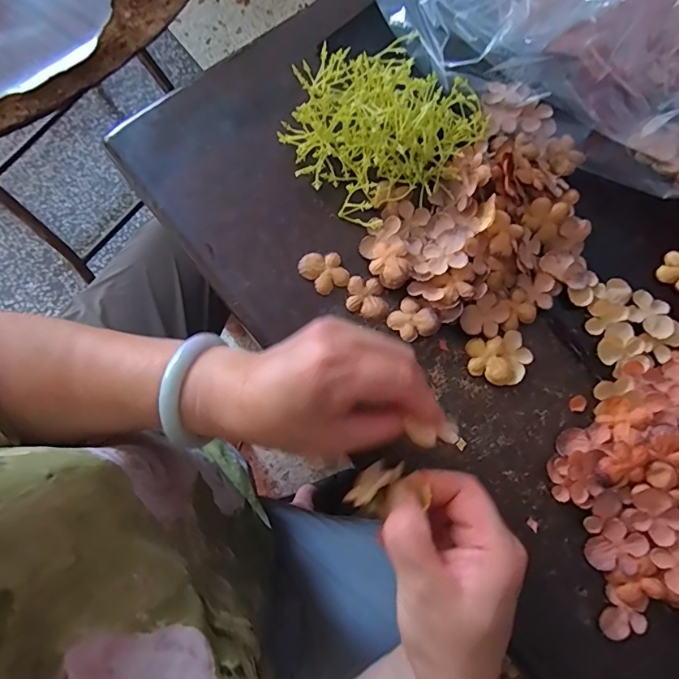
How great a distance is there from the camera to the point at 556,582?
1.019ft

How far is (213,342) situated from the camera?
290 mm

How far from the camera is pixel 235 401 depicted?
0.258 meters

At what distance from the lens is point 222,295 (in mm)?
350

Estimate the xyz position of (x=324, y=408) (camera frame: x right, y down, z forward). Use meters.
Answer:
(-0.008, 0.035, 0.235)

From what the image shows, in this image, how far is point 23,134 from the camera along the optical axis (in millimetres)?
1151

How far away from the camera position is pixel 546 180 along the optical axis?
14.66 inches

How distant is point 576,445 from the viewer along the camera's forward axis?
0.330 metres

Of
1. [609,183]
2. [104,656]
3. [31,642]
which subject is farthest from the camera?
[609,183]

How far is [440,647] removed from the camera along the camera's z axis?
226mm

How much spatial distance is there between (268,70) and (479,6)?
7.10 inches

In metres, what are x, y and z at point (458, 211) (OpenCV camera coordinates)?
(0.092, -0.099, 0.358)

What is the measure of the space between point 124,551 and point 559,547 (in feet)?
0.911

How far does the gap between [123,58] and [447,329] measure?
420 millimetres

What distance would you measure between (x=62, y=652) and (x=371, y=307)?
26.4cm

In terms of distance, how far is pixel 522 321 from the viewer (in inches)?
13.87

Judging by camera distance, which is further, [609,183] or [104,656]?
[609,183]

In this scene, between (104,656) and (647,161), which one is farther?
(647,161)

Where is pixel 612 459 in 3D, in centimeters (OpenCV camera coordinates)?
(18.6, 8.2, 31.6)

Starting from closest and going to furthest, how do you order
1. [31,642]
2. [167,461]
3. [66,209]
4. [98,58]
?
[31,642] → [167,461] → [98,58] → [66,209]

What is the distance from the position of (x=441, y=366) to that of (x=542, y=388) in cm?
7.6
